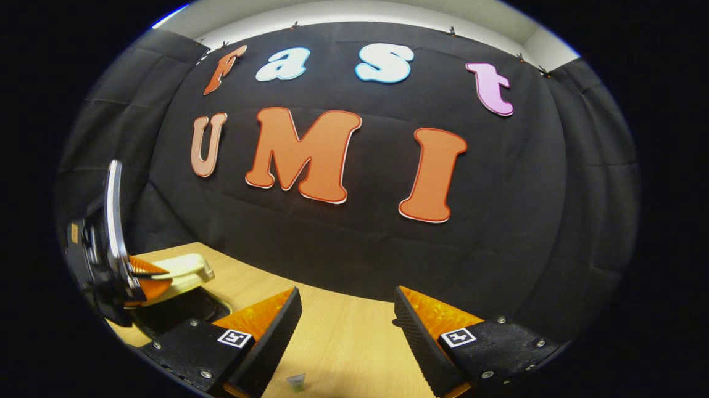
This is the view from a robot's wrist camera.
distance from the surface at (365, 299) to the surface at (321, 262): 9.0 inches
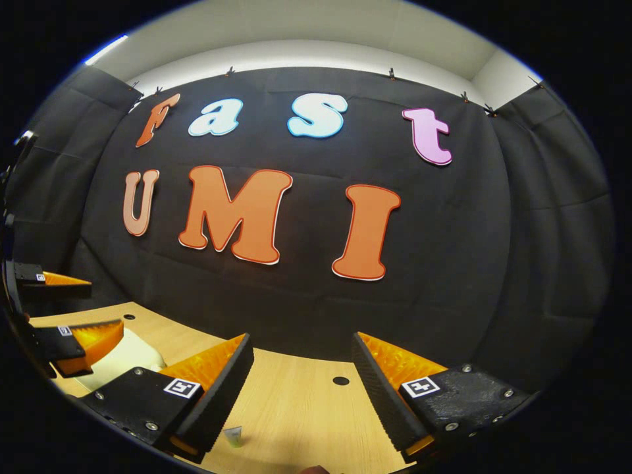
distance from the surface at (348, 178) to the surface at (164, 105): 39.6 inches
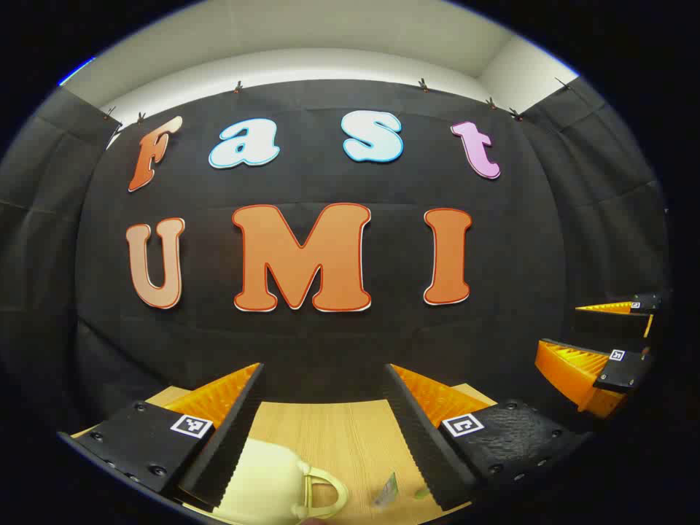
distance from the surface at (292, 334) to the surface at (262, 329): 3.6 inches
